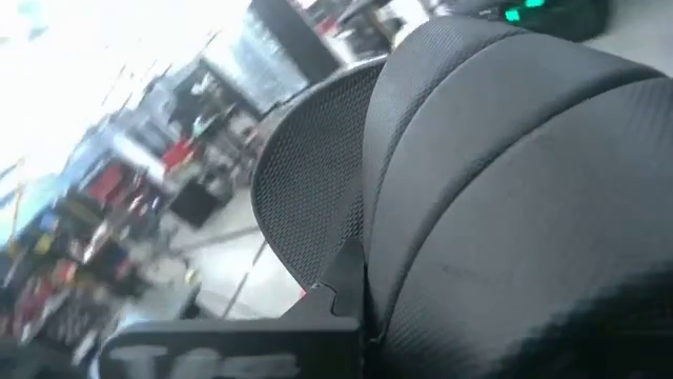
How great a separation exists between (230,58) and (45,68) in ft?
6.396

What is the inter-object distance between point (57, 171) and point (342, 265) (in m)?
4.634

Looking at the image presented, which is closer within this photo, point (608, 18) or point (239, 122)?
point (608, 18)

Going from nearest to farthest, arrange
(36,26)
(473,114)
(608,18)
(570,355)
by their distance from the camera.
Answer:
1. (570,355)
2. (473,114)
3. (608,18)
4. (36,26)

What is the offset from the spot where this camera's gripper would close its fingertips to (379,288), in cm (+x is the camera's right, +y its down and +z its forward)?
(-0.1, 0.4, -3.1)

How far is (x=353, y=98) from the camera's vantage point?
135 mm

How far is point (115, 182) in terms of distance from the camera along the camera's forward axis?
4037mm

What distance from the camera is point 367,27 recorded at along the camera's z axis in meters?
3.462

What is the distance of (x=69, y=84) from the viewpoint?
3.560 meters

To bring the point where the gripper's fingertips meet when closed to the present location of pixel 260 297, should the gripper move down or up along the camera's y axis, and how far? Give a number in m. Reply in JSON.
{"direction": "down", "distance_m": 0.816}

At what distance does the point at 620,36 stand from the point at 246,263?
3273 millimetres

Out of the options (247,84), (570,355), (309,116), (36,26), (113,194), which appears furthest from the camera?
(247,84)

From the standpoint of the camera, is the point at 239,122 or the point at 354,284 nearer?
the point at 354,284

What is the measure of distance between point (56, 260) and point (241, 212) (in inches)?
74.90

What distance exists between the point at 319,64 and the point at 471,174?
193.19 inches

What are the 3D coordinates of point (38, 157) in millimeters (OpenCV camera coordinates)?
(-3094, -361, 3486)

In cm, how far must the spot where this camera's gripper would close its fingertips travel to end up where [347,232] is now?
2.6

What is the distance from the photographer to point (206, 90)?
448.3 cm

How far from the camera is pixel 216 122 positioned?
182.76 inches

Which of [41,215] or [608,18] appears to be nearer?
[608,18]

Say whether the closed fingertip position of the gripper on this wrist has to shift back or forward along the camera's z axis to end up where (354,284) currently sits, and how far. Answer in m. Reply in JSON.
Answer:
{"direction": "back", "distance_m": 0.037}

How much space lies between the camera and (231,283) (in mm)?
3160

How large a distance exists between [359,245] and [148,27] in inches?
184.05

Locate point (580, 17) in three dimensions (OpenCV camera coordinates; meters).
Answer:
(1.524, -1.096, 2.118)

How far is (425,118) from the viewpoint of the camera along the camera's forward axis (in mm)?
79

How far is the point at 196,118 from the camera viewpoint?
14.788ft

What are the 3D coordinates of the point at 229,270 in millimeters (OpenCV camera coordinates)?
(-1078, 772, 3390)
